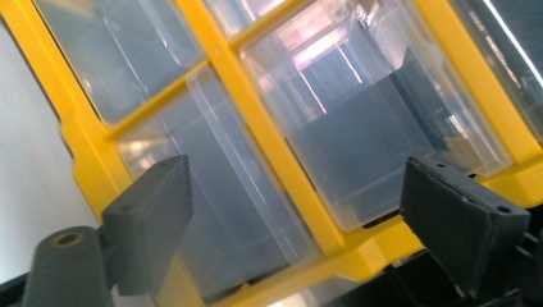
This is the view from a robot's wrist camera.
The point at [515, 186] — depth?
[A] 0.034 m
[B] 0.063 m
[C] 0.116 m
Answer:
[C]
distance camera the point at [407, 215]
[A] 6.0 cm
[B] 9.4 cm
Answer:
[B]
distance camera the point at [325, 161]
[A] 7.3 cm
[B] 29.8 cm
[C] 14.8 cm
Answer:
[C]
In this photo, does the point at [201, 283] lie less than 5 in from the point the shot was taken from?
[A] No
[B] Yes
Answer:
[A]
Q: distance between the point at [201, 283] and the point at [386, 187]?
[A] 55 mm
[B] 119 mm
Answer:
[B]
